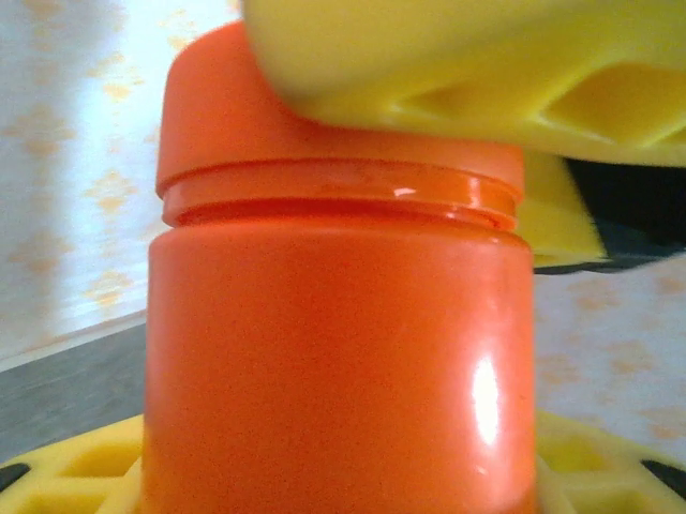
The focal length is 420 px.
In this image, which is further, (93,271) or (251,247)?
(93,271)

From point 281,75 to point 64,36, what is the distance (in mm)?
460

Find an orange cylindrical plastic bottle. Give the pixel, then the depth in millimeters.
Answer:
(338, 365), 47 millimeters

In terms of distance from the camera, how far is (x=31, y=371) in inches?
16.39

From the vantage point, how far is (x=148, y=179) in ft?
1.686

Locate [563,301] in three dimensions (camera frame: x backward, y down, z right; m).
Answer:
(-0.581, 0.060, 0.312)

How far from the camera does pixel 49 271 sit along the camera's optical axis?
454mm

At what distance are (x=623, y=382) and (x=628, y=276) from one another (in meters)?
0.147

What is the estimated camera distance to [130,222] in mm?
514

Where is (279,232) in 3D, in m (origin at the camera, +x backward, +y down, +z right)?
(-0.048, -0.003, -0.007)

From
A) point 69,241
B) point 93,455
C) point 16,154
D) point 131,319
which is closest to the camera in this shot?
point 93,455

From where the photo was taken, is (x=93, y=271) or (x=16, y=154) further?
(x=93, y=271)

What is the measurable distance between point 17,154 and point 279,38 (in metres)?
0.459

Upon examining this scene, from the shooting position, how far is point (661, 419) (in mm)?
545

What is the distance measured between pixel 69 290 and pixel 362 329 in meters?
0.535

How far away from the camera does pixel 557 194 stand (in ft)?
0.255

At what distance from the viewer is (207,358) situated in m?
0.051

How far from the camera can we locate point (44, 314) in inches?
18.32
